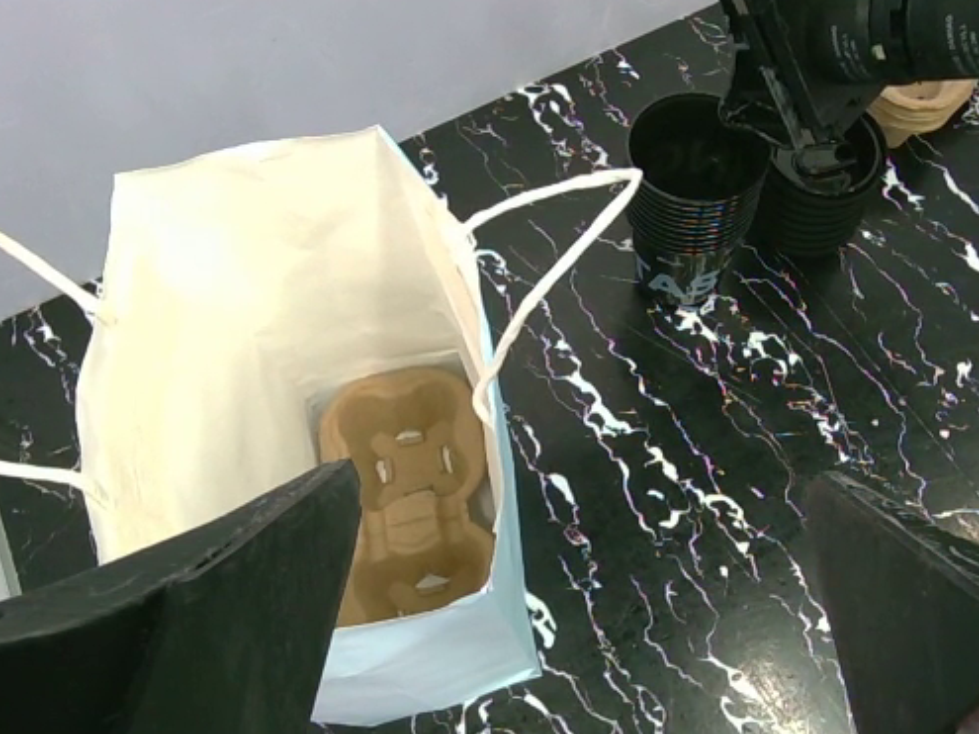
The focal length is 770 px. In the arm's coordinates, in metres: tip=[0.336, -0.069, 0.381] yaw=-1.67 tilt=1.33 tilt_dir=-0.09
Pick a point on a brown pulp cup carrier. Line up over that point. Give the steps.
Brown pulp cup carrier: at (408, 430)
Going straight down, the gripper lands at: (601, 686)
Offset right in the picture ≈ -0.135 m
Offset up in the picture ≈ 0.166 m
Picture right, in the arm's axes = (cos(yaw), sin(yaw)) = (cos(-1.67), sin(-1.67)) = (-0.099, -0.995)
Picture up, in the arm's axes = (-sin(yaw), cos(yaw)) = (0.995, -0.099)
Move = offset right * picture right + offset up * picture up = -0.135 * (-0.099, -0.995) + 0.166 * (0.995, -0.099) = (0.179, 0.118) m
Target = tip + move = (0.336, -0.069) + (0.179, 0.118) = (0.515, 0.049) m
Distance to move = sqrt(0.179^2 + 0.118^2) = 0.214 m
Lined up to begin with (within 0.02 m)? 0.214 >= 0.02, so no
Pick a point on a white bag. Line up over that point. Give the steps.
White bag: at (281, 272)
Going straight down, the gripper lands at: (601, 686)
Offset right in the picture ≈ -0.161 m
Offset up in the picture ≈ 0.178 m
Picture right, in the arm's axes = (cos(yaw), sin(yaw)) = (cos(-1.67), sin(-1.67)) = (-0.099, -0.995)
Picture up, in the arm's axes = (-sin(yaw), cos(yaw)) = (0.995, -0.099)
Move = offset right * picture right + offset up * picture up = -0.161 * (-0.099, -0.995) + 0.178 * (0.995, -0.099) = (0.193, 0.143) m
Target = tip + move = (0.336, -0.069) + (0.193, 0.143) = (0.529, 0.074) m
Distance to move = sqrt(0.193^2 + 0.143^2) = 0.240 m
Lined up to begin with (within 0.02 m)? 0.240 >= 0.02, so no
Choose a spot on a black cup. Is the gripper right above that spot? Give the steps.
Black cup: at (691, 214)
Going straight down, the gripper lands at: (601, 686)
Offset right in the picture ≈ 0.056 m
Offset up in the picture ≈ 0.259 m
Picture right, in the arm's axes = (cos(yaw), sin(yaw)) = (cos(-1.67), sin(-1.67)) = (-0.099, -0.995)
Picture up, in the arm's axes = (-sin(yaw), cos(yaw)) = (0.995, -0.099)
Move = offset right * picture right + offset up * picture up = 0.056 * (-0.099, -0.995) + 0.259 * (0.995, -0.099) = (0.252, -0.081) m
Target = tip + move = (0.336, -0.069) + (0.252, -0.081) = (0.588, -0.150) m
Distance to move = sqrt(0.252^2 + (-0.081)^2) = 0.265 m
Lined up (within 0.02 m)? 0.265 >= 0.02, so no
